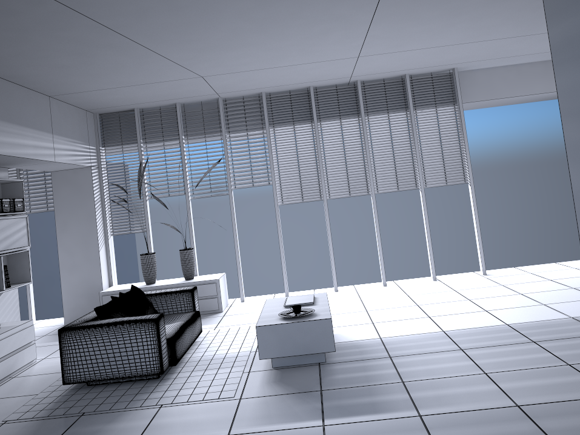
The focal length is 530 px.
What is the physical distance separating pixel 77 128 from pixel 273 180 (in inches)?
112

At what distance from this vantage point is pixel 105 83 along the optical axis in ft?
20.6

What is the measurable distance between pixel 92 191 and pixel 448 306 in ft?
16.7

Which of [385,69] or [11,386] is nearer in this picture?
[11,386]

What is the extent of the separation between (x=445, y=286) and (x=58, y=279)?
1224 cm

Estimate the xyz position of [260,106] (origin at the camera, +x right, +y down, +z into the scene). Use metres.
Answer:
(-0.44, -1.69, 7.98)

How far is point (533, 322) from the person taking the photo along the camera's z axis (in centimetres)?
520

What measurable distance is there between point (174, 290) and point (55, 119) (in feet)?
8.92

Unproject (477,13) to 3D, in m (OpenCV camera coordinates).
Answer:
(1.89, -2.05, 5.22)

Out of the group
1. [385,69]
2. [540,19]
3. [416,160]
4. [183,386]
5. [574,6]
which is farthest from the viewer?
[416,160]

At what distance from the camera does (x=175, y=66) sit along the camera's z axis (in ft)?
19.2

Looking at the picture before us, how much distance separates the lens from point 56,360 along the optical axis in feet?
19.3

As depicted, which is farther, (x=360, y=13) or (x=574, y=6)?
(x=360, y=13)

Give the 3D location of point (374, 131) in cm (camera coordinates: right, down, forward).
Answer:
(126, -130, 794)

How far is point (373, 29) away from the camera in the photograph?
17.5 feet

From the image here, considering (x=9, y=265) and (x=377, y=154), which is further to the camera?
(x=377, y=154)

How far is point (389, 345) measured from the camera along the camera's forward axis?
16.5 ft

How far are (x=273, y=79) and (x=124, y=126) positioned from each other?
256 cm

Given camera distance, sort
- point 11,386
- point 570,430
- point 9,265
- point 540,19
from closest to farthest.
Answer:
point 570,430 → point 11,386 → point 540,19 → point 9,265

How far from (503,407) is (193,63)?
444 centimetres

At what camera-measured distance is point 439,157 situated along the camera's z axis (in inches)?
313

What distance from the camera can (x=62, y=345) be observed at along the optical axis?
15.5 feet

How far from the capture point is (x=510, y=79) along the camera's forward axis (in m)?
8.05
